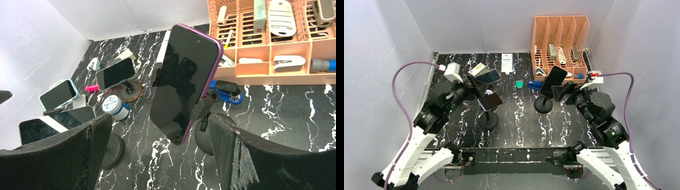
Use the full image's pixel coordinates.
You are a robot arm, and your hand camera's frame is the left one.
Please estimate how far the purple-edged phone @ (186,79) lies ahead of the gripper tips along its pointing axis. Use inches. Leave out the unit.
2.2
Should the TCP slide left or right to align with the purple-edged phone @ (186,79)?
right
